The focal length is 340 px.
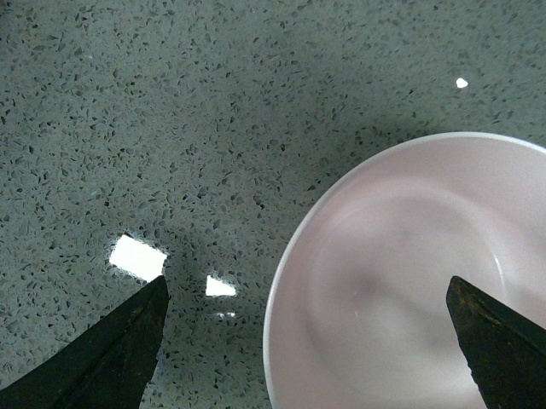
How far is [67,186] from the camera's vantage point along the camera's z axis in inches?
5.23

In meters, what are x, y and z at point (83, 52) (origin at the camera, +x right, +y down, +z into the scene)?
(-0.077, -0.063, 0.135)

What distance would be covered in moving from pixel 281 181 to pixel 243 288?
4.5 cm

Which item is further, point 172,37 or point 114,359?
point 172,37

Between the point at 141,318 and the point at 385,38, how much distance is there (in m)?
0.139

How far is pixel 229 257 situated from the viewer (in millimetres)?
134

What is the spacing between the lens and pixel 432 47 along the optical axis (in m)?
0.142

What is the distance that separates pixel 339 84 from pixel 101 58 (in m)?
0.097

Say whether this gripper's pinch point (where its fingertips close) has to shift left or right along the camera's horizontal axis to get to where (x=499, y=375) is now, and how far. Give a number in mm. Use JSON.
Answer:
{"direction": "right", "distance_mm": 46}

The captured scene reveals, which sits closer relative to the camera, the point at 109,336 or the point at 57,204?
the point at 109,336

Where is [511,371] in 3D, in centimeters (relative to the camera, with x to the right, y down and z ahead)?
(5.4, 3.7, 7.6)

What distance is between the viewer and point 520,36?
143 millimetres

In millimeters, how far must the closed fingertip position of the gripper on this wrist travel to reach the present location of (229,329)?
48

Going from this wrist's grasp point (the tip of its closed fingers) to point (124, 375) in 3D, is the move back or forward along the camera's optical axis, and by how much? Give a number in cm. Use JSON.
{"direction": "back", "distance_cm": 2.4}

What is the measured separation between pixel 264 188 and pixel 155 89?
0.194 feet

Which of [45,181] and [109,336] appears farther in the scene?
[45,181]

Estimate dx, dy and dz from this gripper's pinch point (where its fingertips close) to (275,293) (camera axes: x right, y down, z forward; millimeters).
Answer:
(-7, 1, -5)

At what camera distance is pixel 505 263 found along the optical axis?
13.3 cm

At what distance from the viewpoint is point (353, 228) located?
0.134m

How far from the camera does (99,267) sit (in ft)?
0.431

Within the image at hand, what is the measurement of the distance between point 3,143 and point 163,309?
99 mm

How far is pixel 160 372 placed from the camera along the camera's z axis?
0.131m

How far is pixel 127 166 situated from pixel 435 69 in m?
0.132

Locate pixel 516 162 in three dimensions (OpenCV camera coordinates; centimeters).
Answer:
(6.9, -1.3, 9.6)

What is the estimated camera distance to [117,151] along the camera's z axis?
0.133 meters
